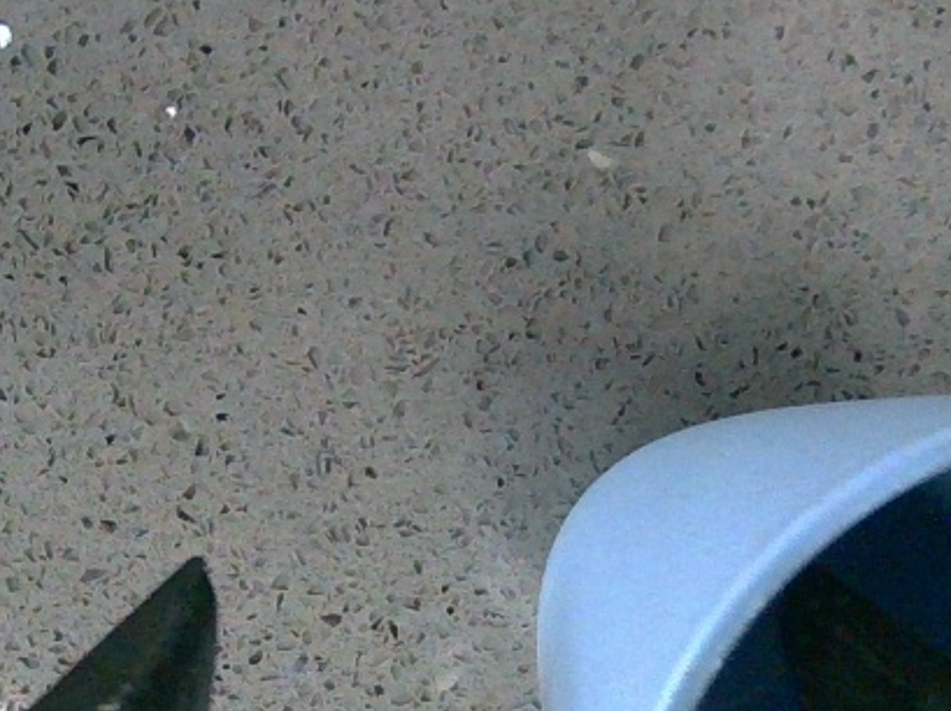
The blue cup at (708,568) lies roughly 3 centimeters from the fingertips.
